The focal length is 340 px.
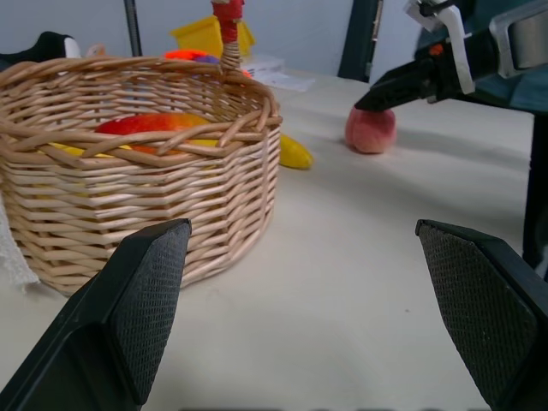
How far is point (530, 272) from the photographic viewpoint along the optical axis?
66mm

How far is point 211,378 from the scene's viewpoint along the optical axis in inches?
6.26

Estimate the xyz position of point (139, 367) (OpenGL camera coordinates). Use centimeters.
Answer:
(-2.7, -3.2, -6.7)

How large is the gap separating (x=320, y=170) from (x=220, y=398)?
256 mm

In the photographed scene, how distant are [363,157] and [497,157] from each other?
18.4cm

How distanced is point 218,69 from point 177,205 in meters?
0.157

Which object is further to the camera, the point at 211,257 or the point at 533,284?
the point at 211,257

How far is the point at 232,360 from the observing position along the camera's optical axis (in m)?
0.168

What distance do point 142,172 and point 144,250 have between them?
0.096 metres

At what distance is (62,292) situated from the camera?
0.193 metres

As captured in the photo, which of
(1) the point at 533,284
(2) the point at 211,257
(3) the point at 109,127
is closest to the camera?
(1) the point at 533,284

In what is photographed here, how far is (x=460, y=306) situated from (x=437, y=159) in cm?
37.2

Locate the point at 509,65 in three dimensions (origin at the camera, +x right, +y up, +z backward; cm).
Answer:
(21.3, 12.9, -30.1)

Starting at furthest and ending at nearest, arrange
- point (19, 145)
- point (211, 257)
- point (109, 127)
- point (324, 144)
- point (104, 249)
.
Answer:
point (324, 144), point (109, 127), point (211, 257), point (104, 249), point (19, 145)

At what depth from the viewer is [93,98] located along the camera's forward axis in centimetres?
28.3

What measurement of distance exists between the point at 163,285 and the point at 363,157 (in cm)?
35.6

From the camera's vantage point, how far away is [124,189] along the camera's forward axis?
0.160m

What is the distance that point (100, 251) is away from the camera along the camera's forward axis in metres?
0.172

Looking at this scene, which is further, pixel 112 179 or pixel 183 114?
pixel 183 114

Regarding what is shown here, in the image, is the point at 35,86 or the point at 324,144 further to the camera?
the point at 324,144

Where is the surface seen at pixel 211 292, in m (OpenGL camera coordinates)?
(-0.038, -0.052, -0.206)

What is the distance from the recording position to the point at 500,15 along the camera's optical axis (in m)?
0.300

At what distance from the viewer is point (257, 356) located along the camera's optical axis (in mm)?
170
